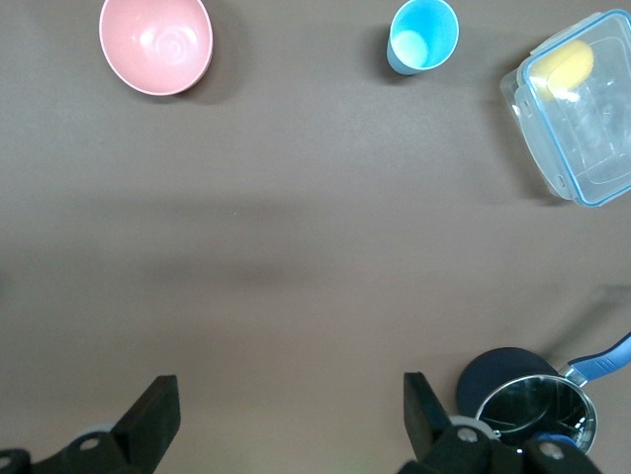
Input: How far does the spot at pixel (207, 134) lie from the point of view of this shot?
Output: ~52.7cm.
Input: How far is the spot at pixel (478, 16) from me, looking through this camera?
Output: ~49.2cm.
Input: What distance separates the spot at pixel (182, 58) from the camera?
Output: ~49.9cm.
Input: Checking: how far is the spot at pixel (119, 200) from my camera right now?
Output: ~54.9cm.
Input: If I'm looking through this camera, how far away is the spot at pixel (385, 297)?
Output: ~57.3cm.
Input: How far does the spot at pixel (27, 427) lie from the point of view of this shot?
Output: ~62.9cm.
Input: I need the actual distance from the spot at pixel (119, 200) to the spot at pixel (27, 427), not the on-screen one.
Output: ~42.4cm.
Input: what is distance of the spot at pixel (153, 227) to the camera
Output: ~55.6cm.
